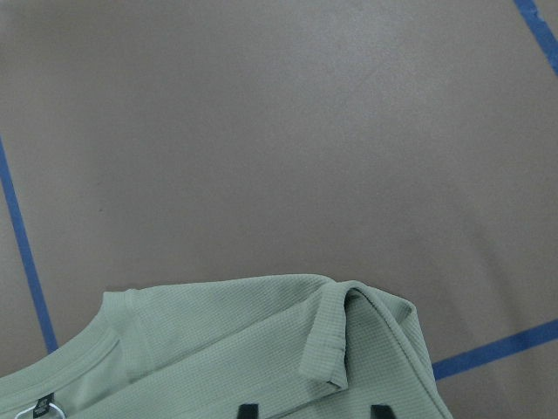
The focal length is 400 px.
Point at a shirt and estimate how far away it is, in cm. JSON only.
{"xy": [302, 345], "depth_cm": 25.7}
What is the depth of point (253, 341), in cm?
26.7
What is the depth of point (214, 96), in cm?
29.8
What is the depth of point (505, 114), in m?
0.25
